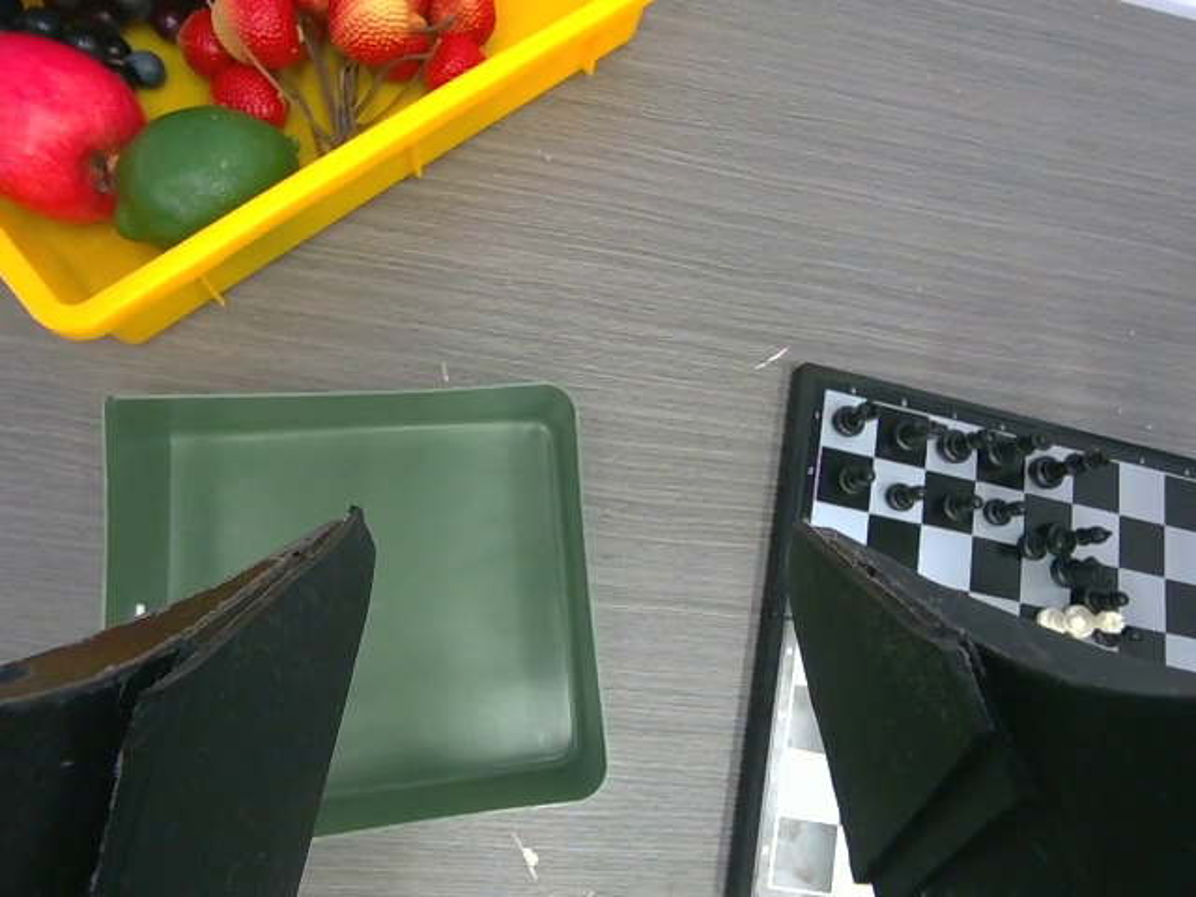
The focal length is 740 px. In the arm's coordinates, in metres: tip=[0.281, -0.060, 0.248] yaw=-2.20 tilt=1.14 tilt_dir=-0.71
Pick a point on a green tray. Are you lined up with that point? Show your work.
Green tray: at (475, 709)
Spot straight below the gripper: (508, 604)
Error right in the picture ≈ -0.014 m
Error up in the picture ≈ -0.049 m
Picture right, in the arm's axes = (cos(yaw), sin(yaw)) = (cos(-2.20), sin(-2.20)) = (-0.589, -0.808)
Picture up, in the arm's axes = (-sin(yaw), cos(yaw)) = (0.808, -0.589)
Move = error right × picture right + error up × picture up = -0.014 × (-0.589, -0.808) + (-0.049) × (0.808, -0.589) = (-0.031, 0.040) m
New position = tip + move = (0.281, -0.060) + (-0.031, 0.040) = (0.250, -0.020) m
Length of the move = √((-0.031)² + 0.040²) = 0.051 m
Lined up (within 0.02 m)? 0.051 ≥ 0.02, so no
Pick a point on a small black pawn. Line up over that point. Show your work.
Small black pawn: at (849, 419)
Spot straight below the gripper: (508, 604)
Error right in the picture ≈ 0.182 m
Error up in the picture ≈ 0.099 m
Picture right, in the arm's axes = (cos(yaw), sin(yaw)) = (cos(-2.20), sin(-2.20)) = (-0.589, -0.808)
Picture up, in the arm's axes = (-sin(yaw), cos(yaw)) = (0.808, -0.589)
Move = error right × picture right + error up × picture up = 0.182 × (-0.589, -0.808) + 0.099 × (0.808, -0.589) = (-0.027, -0.205) m
New position = tip + move = (0.281, -0.060) + (-0.027, -0.205) = (0.254, -0.265) m
Length of the move = √((-0.027)² + (-0.205)²) = 0.207 m
Lined up already (within 0.02 m)? 0.207 ≥ 0.02, so no
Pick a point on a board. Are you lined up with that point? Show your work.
Board: at (787, 841)
Spot straight below the gripper: (508, 604)
Error right in the picture ≈ 0.138 m
Error up in the picture ≈ -0.113 m
Picture right, in the arm's axes = (cos(yaw), sin(yaw)) = (cos(-2.20), sin(-2.20)) = (-0.589, -0.808)
Picture up, in the arm's axes = (-sin(yaw), cos(yaw)) = (0.808, -0.589)
Move = error right × picture right + error up × picture up = 0.138 × (-0.589, -0.808) + (-0.113) × (0.808, -0.589) = (-0.173, -0.045) m
New position = tip + move = (0.281, -0.060) + (-0.173, -0.045) = (0.108, -0.105) m
Length of the move = √((-0.173)² + (-0.045)²) = 0.179 m
Lined up (within 0.02 m)? 0.179 ≥ 0.02, so no
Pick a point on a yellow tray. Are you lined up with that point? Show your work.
Yellow tray: at (114, 303)
Spot straight below the gripper: (508, 604)
Error right in the picture ≈ -0.172 m
Error up in the picture ≈ 0.119 m
Picture right, in the arm's axes = (cos(yaw), sin(yaw)) = (cos(-2.20), sin(-2.20)) = (-0.589, -0.808)
Picture up, in the arm's axes = (-sin(yaw), cos(yaw)) = (0.808, -0.589)
Move = error right × picture right + error up × picture up = -0.172 × (-0.589, -0.808) + 0.119 × (0.808, -0.589) = (0.197, 0.069) m
New position = tip + move = (0.281, -0.060) + (0.197, 0.069) = (0.478, 0.009) m
Length of the move = √(0.197² + 0.069²) = 0.209 m
Lined up (within 0.02 m)? 0.209 ≥ 0.02, so no
